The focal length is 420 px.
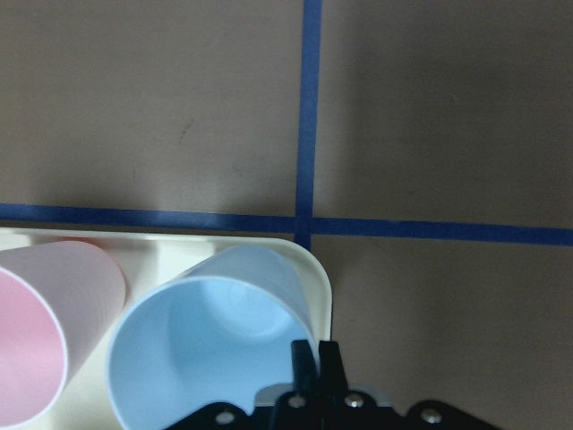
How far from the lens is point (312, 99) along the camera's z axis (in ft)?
0.76

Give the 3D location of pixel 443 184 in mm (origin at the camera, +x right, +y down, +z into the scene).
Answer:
(88, -18, 236)

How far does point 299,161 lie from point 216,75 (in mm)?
66

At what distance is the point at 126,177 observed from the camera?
9.47 inches

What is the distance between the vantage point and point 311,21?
8.81 inches

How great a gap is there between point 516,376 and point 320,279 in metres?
0.14

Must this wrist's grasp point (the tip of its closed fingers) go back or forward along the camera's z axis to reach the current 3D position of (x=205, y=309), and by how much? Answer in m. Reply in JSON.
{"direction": "forward", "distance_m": 0.055}

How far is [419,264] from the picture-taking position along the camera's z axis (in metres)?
0.24

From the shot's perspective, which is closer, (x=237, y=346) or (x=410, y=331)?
(x=237, y=346)

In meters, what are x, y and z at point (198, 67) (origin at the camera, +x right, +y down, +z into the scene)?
(-0.050, -0.082, 0.229)

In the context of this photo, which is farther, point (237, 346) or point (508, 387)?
point (508, 387)

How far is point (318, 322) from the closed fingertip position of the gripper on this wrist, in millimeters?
85

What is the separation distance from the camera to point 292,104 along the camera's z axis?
0.758 feet

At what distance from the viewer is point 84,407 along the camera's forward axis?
26.3 centimetres

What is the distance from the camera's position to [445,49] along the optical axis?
0.22m

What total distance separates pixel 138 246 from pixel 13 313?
0.07 metres

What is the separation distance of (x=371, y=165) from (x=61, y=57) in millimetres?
183

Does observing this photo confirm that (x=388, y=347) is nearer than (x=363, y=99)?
No

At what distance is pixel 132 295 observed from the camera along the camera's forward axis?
24.9 cm

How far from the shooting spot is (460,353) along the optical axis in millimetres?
251

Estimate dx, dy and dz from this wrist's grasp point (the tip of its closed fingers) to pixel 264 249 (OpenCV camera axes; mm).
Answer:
(-26, -40, 67)

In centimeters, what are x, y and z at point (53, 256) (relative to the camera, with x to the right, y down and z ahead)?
(-11.2, 1.9, 19.8)

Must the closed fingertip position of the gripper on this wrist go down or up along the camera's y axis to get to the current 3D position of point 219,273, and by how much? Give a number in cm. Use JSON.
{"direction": "up", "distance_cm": 3.6}

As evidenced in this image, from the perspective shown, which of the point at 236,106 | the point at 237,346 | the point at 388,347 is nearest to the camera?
the point at 237,346

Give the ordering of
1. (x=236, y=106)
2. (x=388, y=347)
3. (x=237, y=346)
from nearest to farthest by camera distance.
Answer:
(x=237, y=346) < (x=236, y=106) < (x=388, y=347)

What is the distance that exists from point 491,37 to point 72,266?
246 millimetres
